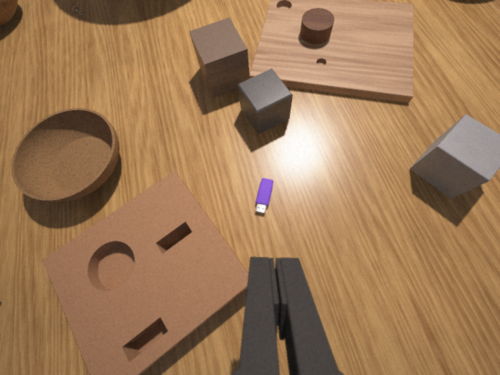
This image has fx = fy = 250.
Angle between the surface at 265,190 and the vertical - 89°
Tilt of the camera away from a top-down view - 21°
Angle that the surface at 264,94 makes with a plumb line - 90°
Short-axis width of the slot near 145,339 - 1 centimetre
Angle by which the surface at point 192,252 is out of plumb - 90°
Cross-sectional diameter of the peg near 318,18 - 3 centimetres
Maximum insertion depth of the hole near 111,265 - 1 centimetre
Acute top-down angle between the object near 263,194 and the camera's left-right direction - 77°
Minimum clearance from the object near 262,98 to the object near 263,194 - 5 centimetres
